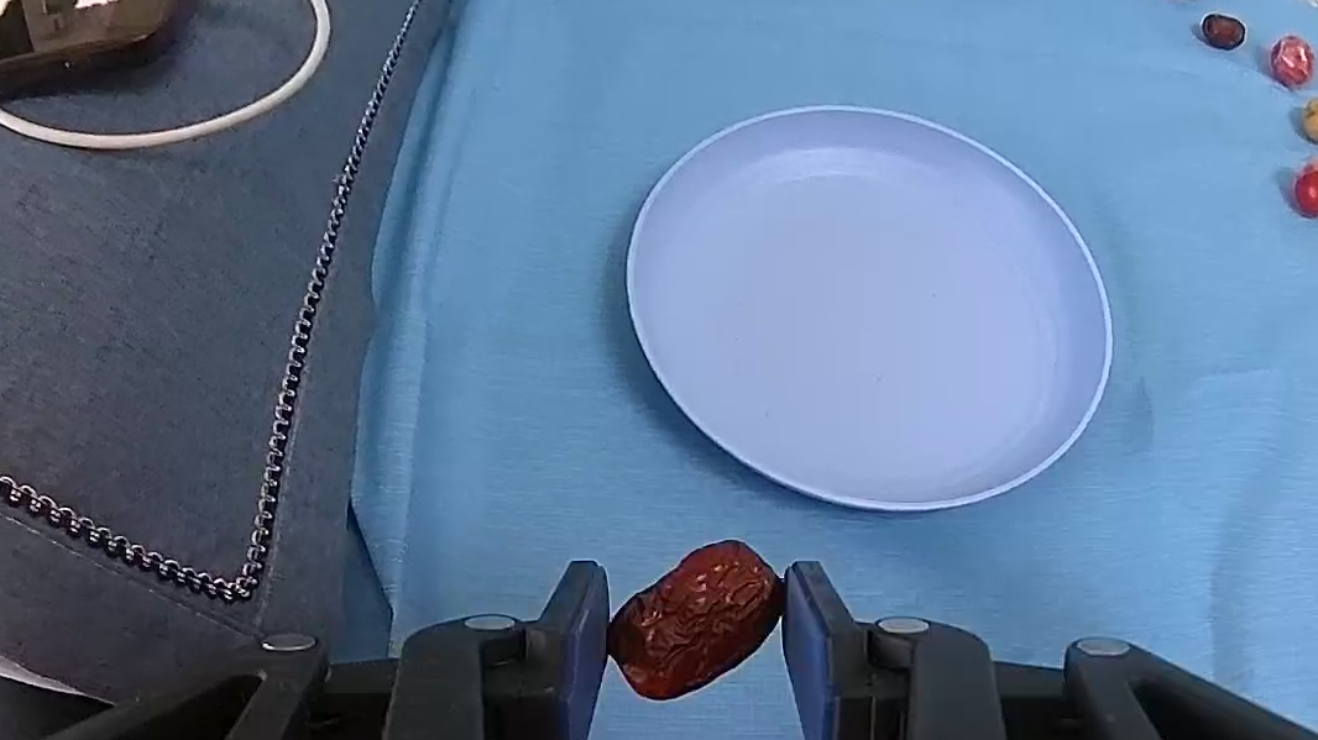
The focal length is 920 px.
Could you estimate how far the plate is from the camera?
Options: 15.2 in | 7.9 in
-> 15.2 in
Please tell me the depth of the dark date at x=1224, y=31 as seen from the camera.
Options: 30.3 in | 19.8 in
-> 19.8 in
I'd like to know the width of the plate.
Options: 8.1 in | 14.4 in
-> 8.1 in
Seen from the camera, which is farther off, the greenish fruit at x=1317, y=117 or the phone?
Options: the phone | the greenish fruit
-> the greenish fruit
Which is farther from the spot the photo was taken from, the blue cloth or the wrinkled brown date at x=696, y=636?
Options: the wrinkled brown date | the blue cloth
-> the blue cloth
